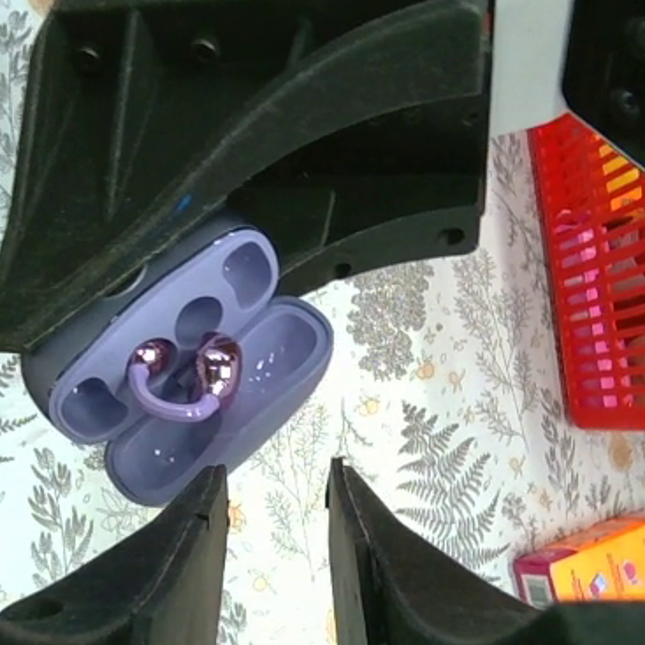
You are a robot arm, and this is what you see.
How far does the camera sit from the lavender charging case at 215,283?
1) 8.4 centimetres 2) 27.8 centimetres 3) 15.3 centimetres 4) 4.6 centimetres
3)
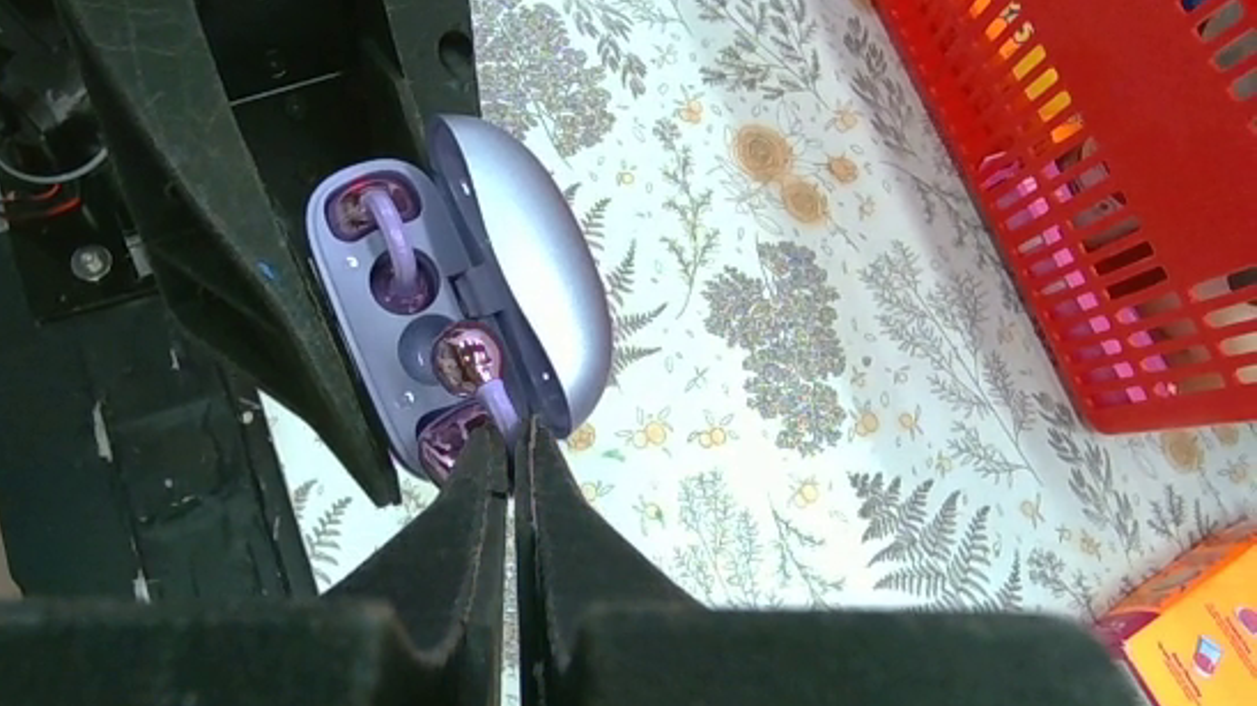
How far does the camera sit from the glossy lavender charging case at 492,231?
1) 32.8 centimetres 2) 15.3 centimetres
2)
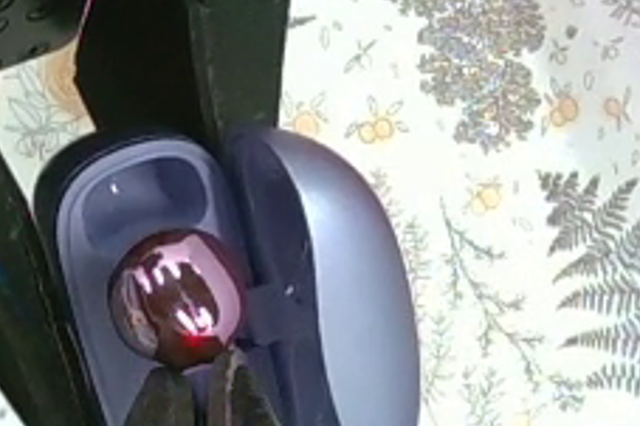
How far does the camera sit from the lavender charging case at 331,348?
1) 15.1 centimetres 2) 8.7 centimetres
1)
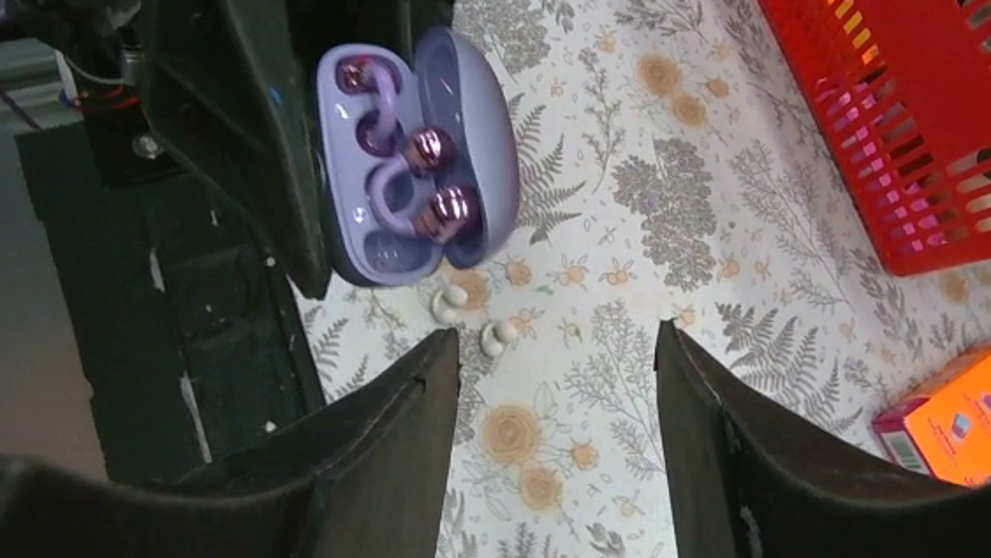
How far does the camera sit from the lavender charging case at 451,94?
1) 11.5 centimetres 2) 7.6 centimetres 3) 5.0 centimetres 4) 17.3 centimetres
4)
